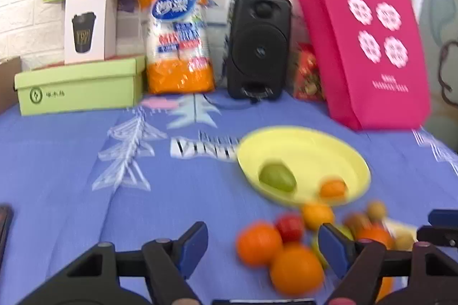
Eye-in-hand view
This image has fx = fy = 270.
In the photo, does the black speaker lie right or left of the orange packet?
right
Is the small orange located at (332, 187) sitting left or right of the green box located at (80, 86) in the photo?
right
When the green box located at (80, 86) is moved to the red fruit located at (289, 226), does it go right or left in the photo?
right
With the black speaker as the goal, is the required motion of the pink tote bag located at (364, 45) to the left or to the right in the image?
left
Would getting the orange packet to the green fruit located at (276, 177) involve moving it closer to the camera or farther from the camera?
closer
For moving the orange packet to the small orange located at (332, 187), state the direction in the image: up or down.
down
